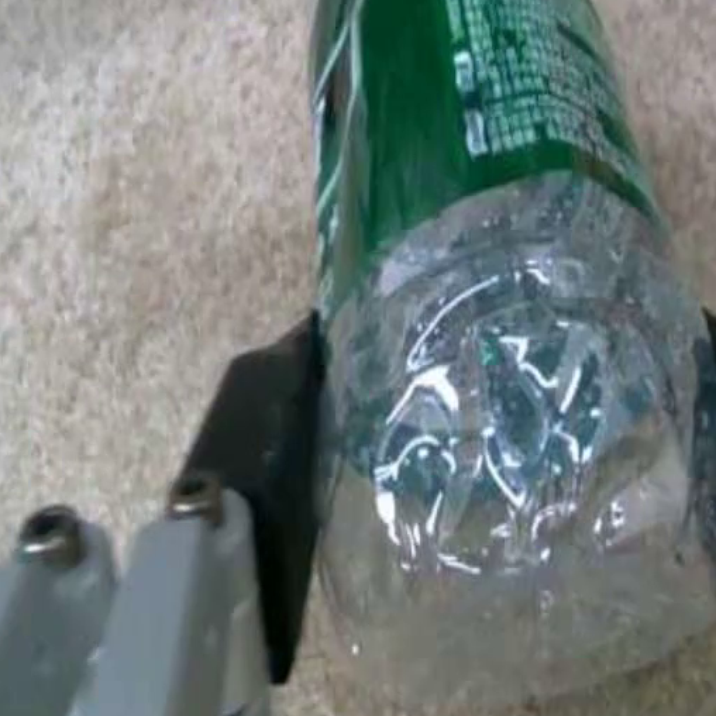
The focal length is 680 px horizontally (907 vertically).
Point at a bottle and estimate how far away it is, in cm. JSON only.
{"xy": [523, 475], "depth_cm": 8.6}
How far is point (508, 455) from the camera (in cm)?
8.7
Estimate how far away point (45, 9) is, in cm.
20.7
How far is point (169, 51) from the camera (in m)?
0.19
